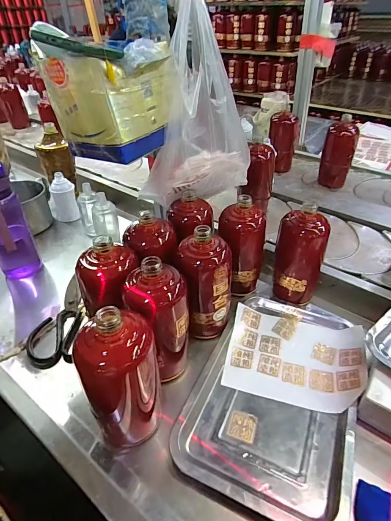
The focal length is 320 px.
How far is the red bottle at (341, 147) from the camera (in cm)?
91.0
